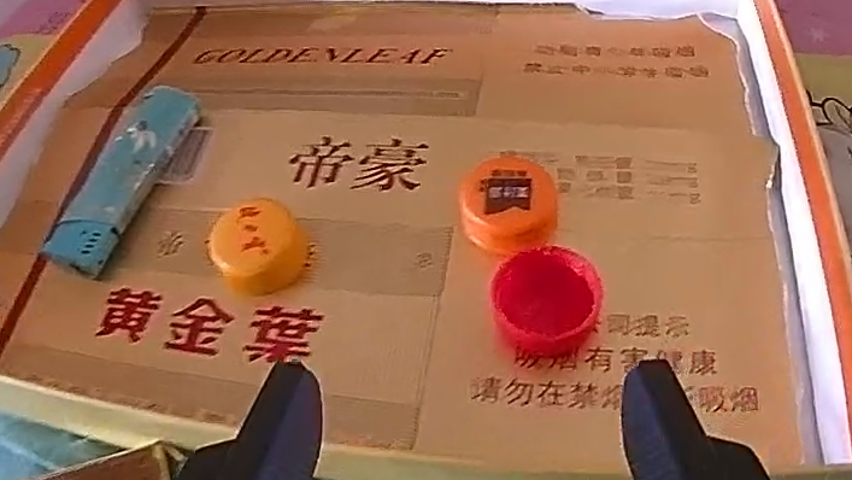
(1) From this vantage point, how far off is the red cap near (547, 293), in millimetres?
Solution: 205 millimetres
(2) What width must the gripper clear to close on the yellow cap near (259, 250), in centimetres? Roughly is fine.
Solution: 3 centimetres
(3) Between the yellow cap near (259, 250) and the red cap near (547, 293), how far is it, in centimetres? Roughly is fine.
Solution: 9 centimetres
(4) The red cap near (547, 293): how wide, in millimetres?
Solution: 31 millimetres
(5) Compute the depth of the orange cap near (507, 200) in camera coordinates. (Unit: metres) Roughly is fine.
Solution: 0.22 metres
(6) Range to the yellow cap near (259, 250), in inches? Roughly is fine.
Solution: 9 inches
